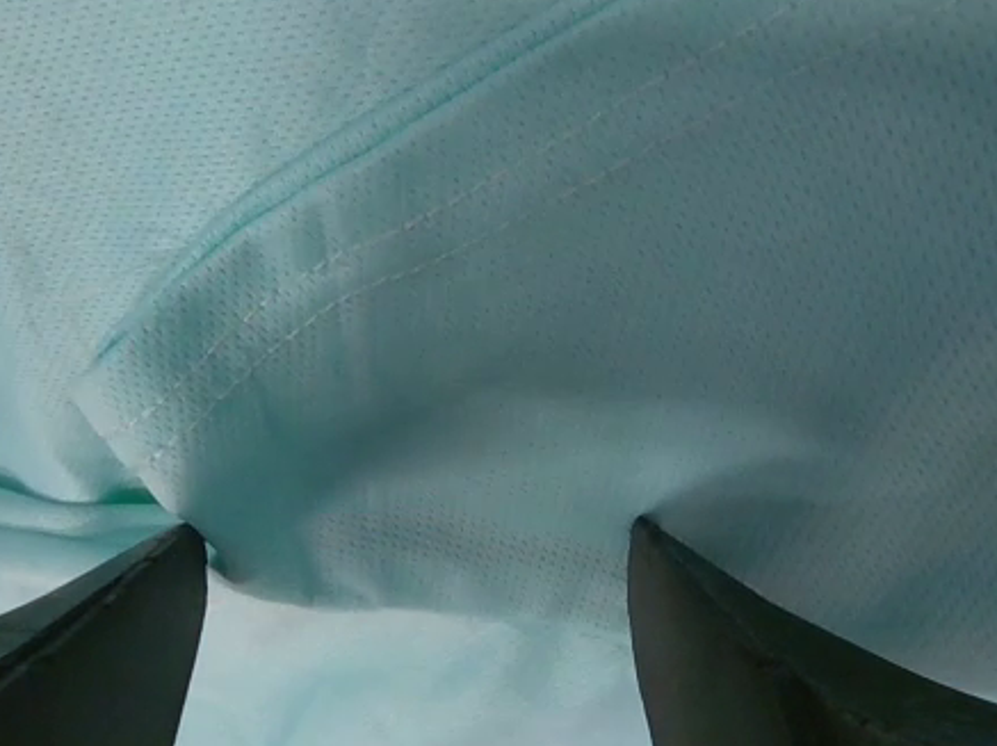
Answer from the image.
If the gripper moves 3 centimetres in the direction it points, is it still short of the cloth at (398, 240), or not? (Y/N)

N

